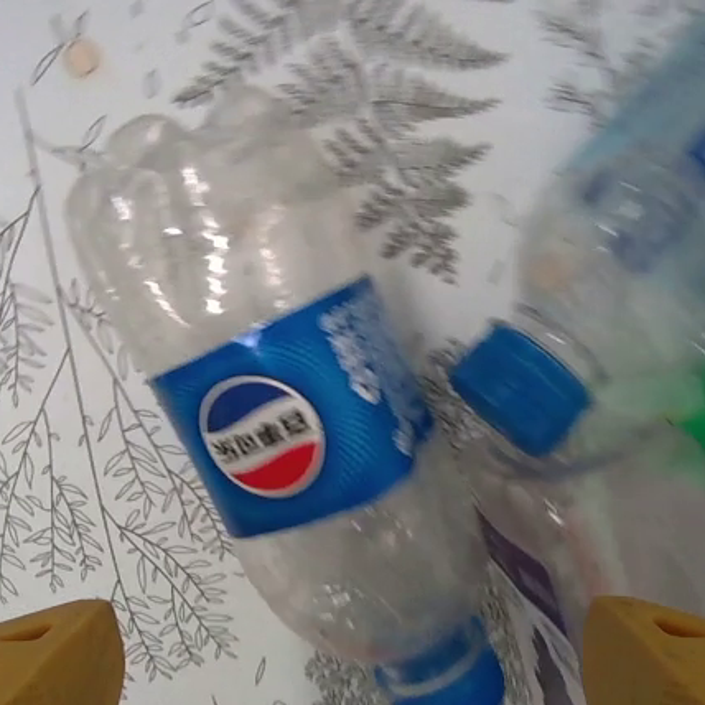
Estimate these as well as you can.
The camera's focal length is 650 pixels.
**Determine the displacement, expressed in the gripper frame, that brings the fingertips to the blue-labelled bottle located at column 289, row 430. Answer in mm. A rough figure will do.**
12 mm to the left; 8 mm up; 44 mm forward

